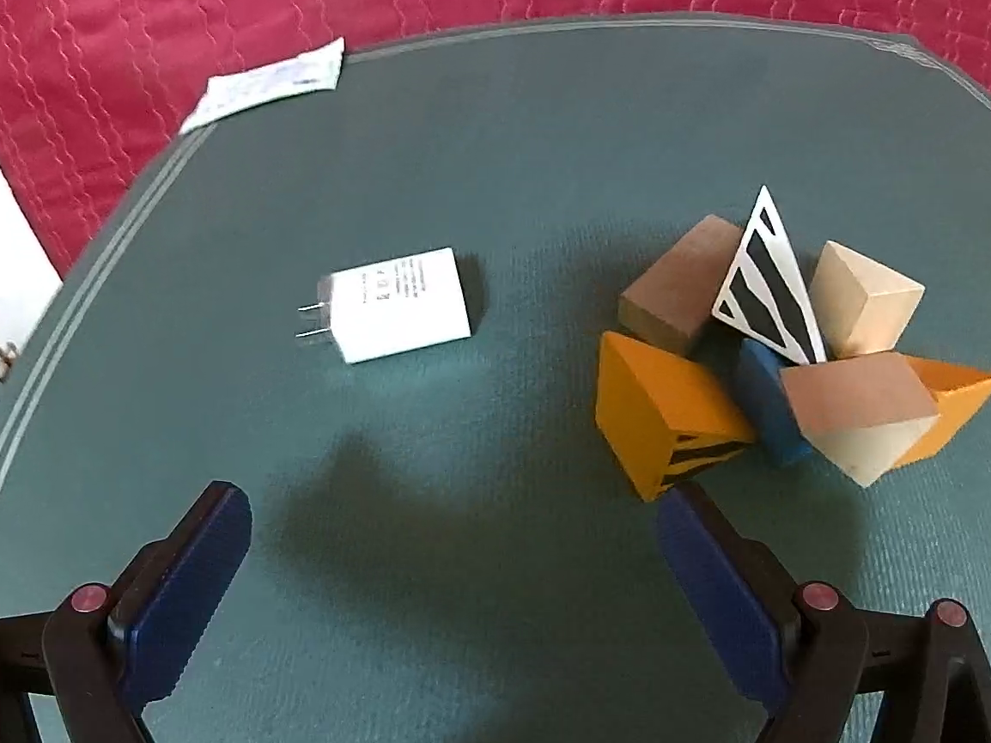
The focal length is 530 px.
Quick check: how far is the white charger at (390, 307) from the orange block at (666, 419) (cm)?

~9.4 centimeters

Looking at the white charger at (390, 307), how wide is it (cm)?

~3.1 centimeters

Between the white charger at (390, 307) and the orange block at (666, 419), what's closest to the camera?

the orange block

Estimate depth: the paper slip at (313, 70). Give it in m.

~0.411 meters

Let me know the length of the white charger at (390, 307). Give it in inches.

~2.0 inches

